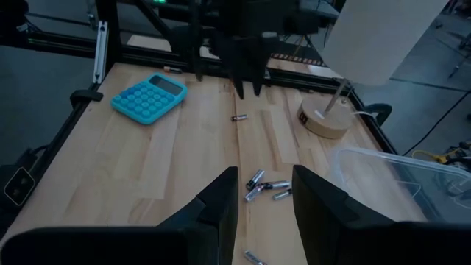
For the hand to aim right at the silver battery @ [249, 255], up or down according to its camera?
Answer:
Down
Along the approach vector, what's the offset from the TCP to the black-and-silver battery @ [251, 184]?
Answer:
293 mm
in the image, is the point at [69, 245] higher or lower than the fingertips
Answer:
Lower
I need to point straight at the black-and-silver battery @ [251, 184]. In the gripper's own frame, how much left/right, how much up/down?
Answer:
Right 13 mm, down 191 mm
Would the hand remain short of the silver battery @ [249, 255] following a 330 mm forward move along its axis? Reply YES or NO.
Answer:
NO
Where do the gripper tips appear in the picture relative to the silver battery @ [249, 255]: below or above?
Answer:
Above
